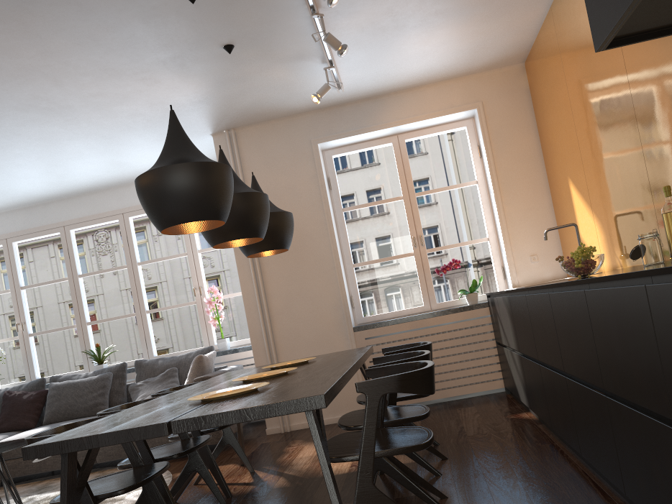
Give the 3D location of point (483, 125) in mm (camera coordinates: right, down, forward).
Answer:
(1283, -1099, 5631)

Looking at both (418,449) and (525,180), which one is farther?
(525,180)

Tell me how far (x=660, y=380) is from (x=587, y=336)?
69 cm

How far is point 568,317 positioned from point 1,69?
357 cm

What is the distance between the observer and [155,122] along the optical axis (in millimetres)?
5368

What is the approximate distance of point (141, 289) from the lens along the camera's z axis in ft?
22.6

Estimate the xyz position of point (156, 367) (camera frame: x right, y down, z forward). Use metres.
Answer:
(-1.75, 1.12, 6.14)

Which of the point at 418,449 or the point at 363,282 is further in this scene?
the point at 363,282

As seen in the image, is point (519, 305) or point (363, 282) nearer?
point (519, 305)

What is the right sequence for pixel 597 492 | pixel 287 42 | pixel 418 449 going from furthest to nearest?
pixel 287 42
pixel 597 492
pixel 418 449

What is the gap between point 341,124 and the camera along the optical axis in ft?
19.0

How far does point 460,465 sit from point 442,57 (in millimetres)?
3229

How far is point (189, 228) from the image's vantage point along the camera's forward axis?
2887 mm

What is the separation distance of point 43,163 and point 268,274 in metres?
2.27

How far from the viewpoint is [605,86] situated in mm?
3789

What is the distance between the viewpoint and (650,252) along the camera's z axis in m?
2.77

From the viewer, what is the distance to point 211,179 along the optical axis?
261 centimetres

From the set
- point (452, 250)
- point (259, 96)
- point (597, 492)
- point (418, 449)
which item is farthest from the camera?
point (452, 250)

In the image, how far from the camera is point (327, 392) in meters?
2.13

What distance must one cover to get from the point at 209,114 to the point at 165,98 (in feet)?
1.88

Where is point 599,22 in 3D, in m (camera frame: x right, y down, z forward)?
(0.97, -0.84, 2.39)

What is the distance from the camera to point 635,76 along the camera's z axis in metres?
3.33

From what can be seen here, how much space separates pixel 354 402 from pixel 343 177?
53367 millimetres
